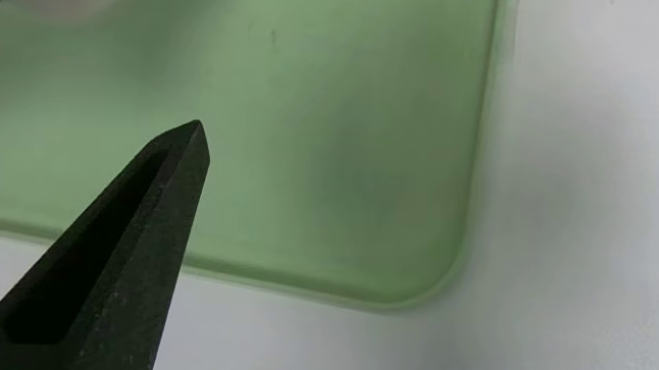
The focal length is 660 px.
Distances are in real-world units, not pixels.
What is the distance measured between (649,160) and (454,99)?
8.2 cm

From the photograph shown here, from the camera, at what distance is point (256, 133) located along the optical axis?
1.018ft

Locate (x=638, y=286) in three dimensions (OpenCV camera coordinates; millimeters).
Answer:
(117, 39, 241)

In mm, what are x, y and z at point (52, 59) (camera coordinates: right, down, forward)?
(-144, -66, 363)

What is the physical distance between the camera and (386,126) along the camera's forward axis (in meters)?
0.287

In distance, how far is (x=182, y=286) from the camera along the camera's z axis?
314 mm

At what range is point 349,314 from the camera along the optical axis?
0.282 meters

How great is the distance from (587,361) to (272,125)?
0.550 ft

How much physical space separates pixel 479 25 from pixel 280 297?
146 mm

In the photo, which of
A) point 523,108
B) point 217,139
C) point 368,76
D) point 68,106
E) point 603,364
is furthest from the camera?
point 68,106

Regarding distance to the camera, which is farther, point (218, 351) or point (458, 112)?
point (218, 351)

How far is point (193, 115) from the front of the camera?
0.324 m

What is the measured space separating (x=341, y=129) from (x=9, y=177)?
183mm

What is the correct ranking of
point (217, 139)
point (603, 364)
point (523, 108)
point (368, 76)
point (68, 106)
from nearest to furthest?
point (603, 364) < point (523, 108) < point (368, 76) < point (217, 139) < point (68, 106)

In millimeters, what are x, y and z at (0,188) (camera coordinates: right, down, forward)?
(-169, 1, 361)

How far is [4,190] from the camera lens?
0.360 meters

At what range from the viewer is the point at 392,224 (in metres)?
0.279

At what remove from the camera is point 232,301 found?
0.994 feet

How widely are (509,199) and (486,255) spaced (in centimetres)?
2.5

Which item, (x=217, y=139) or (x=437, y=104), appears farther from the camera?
(x=217, y=139)

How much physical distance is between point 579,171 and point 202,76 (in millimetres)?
181

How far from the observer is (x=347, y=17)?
30.2 cm

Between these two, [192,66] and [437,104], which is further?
[192,66]
